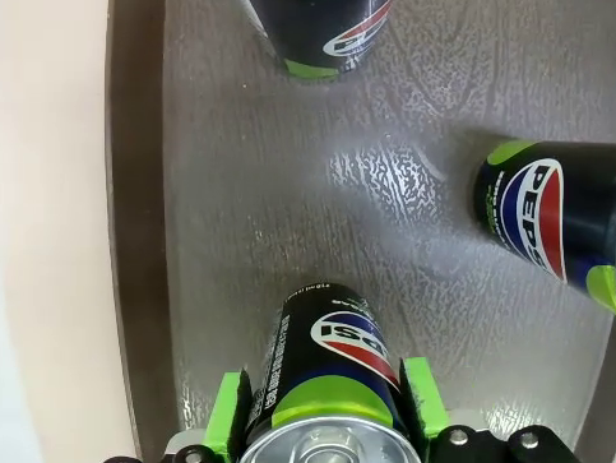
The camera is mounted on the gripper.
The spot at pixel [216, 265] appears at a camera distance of 22.2 centimeters.
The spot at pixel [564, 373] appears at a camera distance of 23.1 centimeters.
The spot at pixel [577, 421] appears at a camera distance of 23.8 centimeters.
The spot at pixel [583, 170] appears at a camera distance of 12.1 centimeters.
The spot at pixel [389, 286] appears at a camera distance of 22.2 centimeters.
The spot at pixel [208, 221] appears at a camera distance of 21.8 centimeters.
